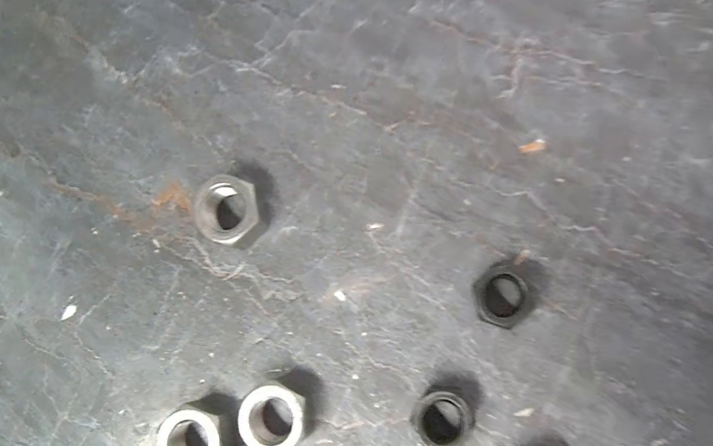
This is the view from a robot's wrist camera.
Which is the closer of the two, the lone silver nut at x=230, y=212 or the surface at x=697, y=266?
the surface at x=697, y=266
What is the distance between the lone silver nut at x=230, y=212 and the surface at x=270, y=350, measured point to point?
~5.2 cm
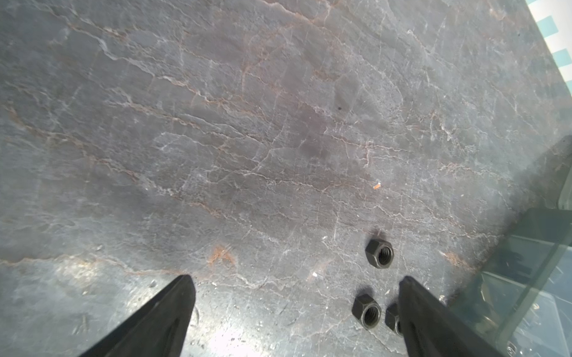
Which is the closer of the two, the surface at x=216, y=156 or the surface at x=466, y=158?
the surface at x=216, y=156
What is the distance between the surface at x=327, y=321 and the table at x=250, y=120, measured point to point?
~16.1 cm
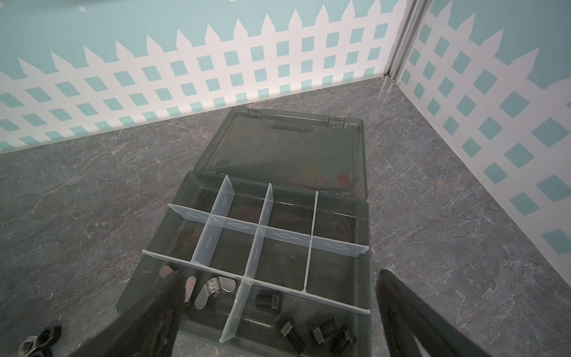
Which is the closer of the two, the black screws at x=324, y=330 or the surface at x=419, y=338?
the surface at x=419, y=338
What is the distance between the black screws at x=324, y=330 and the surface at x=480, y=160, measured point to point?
~42.1 cm
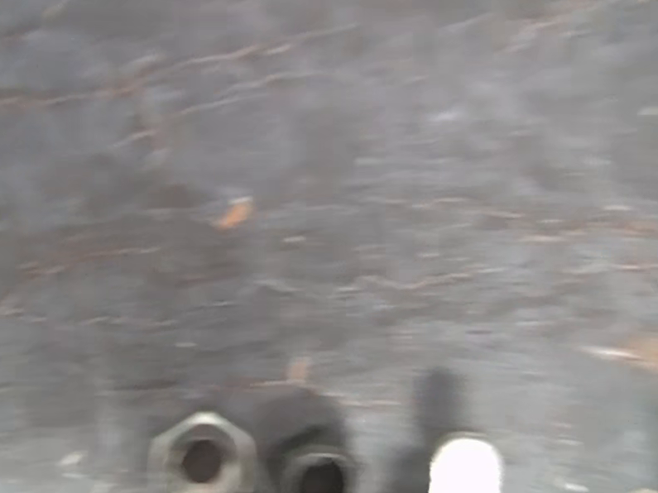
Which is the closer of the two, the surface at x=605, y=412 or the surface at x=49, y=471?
the surface at x=49, y=471
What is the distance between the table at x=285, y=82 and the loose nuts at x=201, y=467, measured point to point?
~8.9 cm
